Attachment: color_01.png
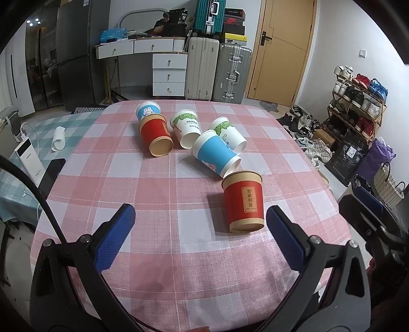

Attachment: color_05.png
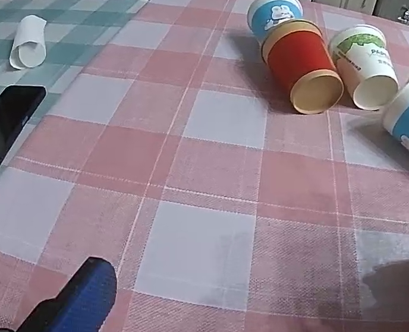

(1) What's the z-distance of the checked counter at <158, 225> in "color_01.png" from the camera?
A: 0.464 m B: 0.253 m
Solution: B
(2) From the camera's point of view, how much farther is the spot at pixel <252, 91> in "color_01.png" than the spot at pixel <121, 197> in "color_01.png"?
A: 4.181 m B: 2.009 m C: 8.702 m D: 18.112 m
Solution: B
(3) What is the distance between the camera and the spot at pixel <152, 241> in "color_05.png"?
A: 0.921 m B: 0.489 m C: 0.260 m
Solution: C
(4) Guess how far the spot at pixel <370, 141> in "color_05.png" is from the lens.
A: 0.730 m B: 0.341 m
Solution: B
